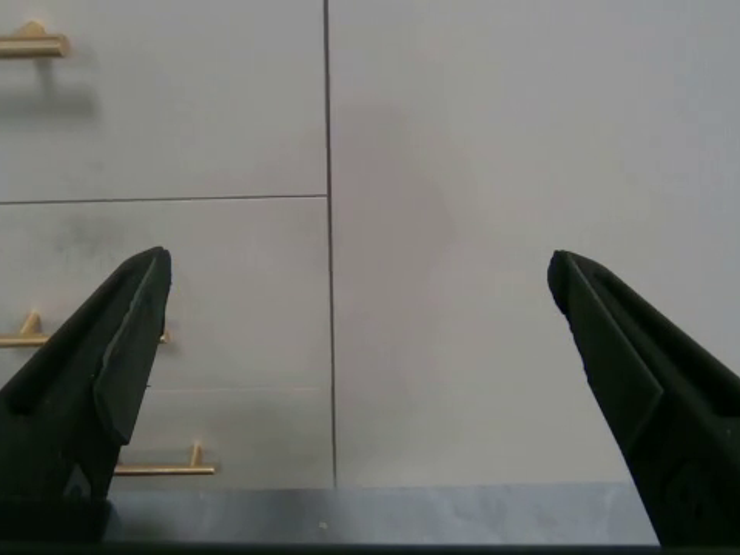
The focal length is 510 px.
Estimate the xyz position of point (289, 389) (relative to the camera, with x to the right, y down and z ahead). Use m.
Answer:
(-0.081, 0.111, 0.495)

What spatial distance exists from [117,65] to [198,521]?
0.610m

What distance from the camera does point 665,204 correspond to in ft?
1.181

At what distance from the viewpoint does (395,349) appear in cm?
46.0

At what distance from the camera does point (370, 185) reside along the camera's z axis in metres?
0.324

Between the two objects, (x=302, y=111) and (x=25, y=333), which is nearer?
(x=302, y=111)

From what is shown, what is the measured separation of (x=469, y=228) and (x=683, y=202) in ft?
0.478

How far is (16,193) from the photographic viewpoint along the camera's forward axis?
0.300 metres

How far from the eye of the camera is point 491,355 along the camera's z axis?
478 mm

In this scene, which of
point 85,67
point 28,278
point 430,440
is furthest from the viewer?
point 430,440

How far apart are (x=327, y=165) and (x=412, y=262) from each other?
10.8 cm

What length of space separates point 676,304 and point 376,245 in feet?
0.890

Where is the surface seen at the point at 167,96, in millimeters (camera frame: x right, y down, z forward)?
(-112, -100, 266)

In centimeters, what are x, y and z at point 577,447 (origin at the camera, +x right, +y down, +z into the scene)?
(25.6, 21.1, 64.5)

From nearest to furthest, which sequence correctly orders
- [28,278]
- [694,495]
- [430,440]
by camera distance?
[694,495] < [28,278] < [430,440]

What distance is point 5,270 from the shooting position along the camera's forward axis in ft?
1.139

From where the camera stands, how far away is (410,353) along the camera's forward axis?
18.34 inches

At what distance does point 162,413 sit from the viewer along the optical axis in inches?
20.38

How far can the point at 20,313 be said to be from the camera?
0.383 m

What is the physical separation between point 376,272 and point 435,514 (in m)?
0.446

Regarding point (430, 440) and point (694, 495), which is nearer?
point (694, 495)

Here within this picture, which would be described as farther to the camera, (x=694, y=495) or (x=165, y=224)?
(x=165, y=224)

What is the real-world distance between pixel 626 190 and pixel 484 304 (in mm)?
134
